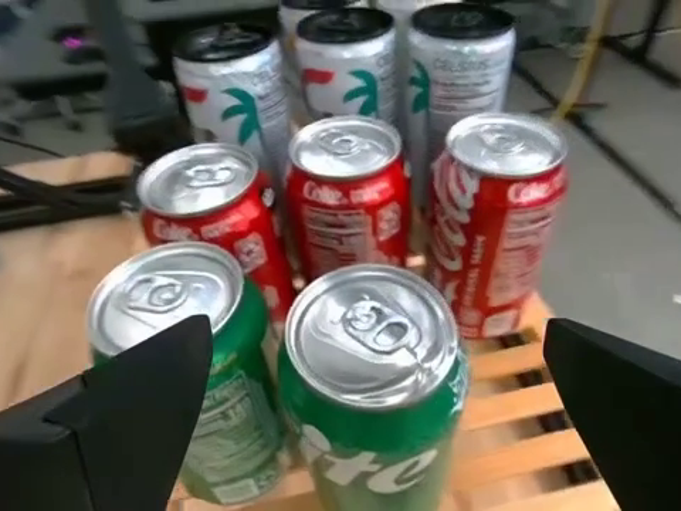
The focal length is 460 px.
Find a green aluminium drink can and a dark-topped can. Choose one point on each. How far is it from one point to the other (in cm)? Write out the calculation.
Green aluminium drink can: at (373, 362), depth ≈ 13.6 cm
Dark-topped can: at (345, 36), depth ≈ 24.1 cm
Difference across the image ≈ 14.7 cm
Depth difference = 24.1 - 13.6 = 10.5 cm
Total distance = √(difference across the image² + depth difference²) = √(14.7² + 10.5²) = 18.1 cm
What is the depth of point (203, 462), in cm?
18.6
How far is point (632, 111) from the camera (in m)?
2.411
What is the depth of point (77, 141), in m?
2.555
